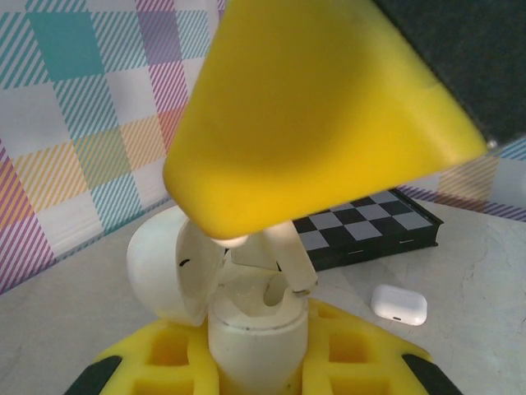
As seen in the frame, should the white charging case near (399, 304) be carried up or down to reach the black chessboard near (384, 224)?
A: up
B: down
A: up
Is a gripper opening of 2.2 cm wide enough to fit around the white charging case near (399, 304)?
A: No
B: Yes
A: No
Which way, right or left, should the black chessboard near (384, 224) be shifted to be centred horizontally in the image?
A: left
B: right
A: left
